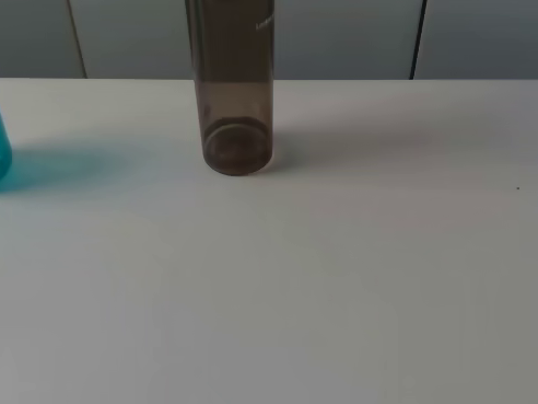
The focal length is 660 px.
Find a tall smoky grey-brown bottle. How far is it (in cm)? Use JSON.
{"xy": [231, 29], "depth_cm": 41.4}
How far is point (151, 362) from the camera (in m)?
0.372
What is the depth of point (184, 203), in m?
0.473
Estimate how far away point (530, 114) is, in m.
0.539
